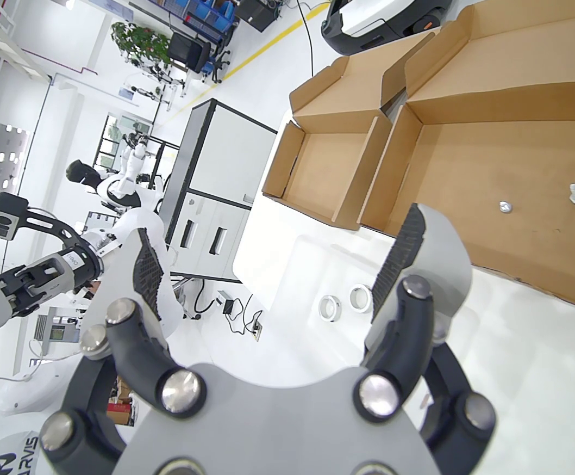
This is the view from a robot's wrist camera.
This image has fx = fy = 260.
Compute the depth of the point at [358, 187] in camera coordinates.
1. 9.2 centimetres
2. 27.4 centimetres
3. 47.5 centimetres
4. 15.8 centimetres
3
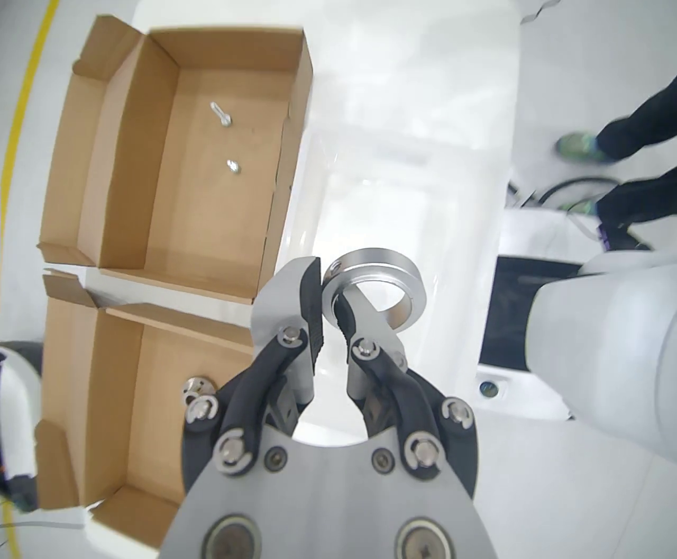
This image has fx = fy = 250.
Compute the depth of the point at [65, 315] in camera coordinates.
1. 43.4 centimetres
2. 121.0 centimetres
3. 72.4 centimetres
1
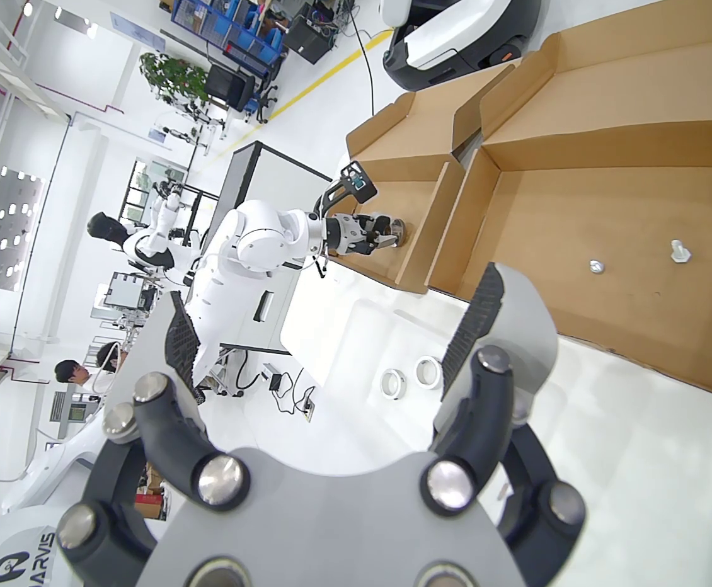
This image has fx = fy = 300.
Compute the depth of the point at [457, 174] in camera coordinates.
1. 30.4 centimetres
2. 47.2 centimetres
2
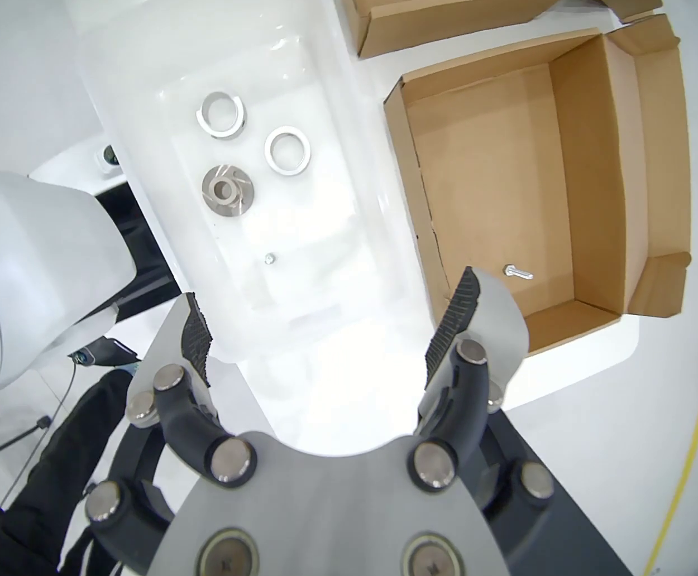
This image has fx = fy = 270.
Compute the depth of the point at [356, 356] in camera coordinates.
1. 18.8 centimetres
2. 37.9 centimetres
2
